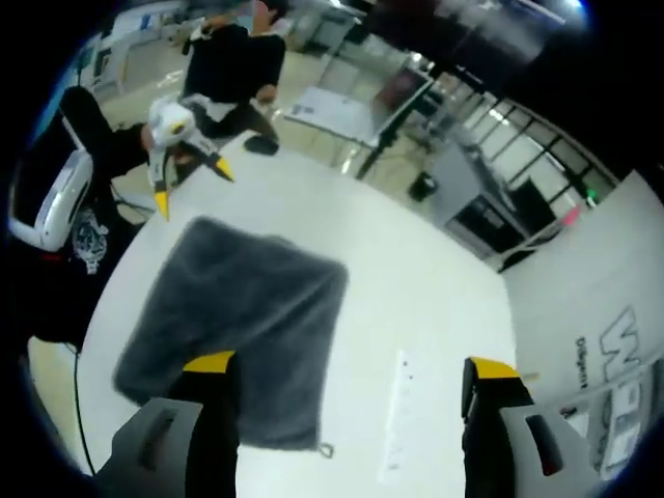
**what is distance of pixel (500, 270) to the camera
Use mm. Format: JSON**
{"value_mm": 2306}

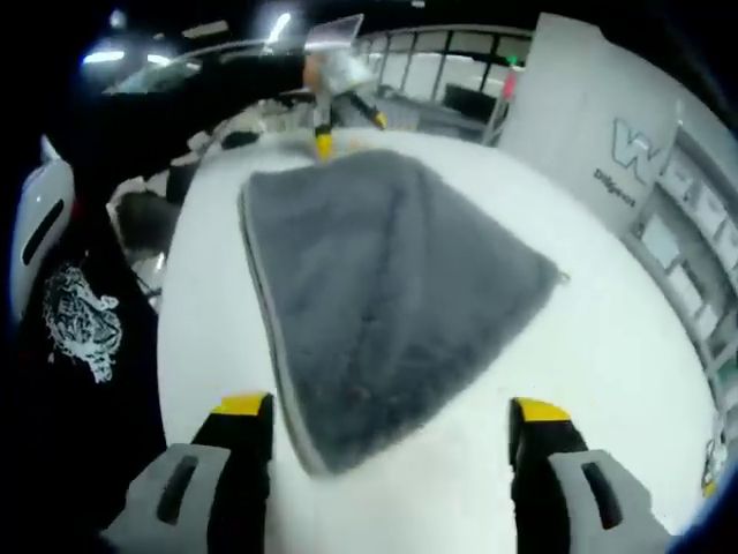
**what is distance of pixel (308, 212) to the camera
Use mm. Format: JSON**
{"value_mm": 251}

